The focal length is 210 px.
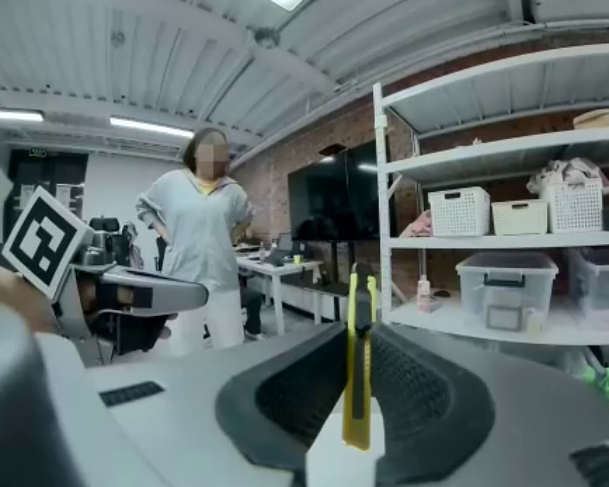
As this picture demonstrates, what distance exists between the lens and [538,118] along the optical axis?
724 mm

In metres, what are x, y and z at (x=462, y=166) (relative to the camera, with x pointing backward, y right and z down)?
(-0.889, 0.832, -0.419)

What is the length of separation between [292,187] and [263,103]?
168.7 cm

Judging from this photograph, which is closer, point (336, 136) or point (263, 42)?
point (263, 42)

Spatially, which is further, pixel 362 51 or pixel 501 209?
pixel 362 51

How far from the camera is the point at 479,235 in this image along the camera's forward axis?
0.713 m

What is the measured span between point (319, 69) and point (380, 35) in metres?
0.817

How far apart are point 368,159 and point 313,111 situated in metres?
1.454

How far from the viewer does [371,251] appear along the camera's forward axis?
1985mm

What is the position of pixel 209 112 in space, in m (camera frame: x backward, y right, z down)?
(-3.052, -1.594, -1.999)

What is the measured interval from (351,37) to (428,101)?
127.5 cm

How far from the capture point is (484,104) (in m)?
0.852

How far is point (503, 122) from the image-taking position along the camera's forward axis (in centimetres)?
92.9

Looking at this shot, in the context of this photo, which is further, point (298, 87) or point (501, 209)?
point (298, 87)

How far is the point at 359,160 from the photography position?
4.674 ft

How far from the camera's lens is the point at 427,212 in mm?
1049

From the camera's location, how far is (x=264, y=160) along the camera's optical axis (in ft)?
11.993

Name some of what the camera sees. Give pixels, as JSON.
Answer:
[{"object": "utility knife", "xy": [357, 393]}]
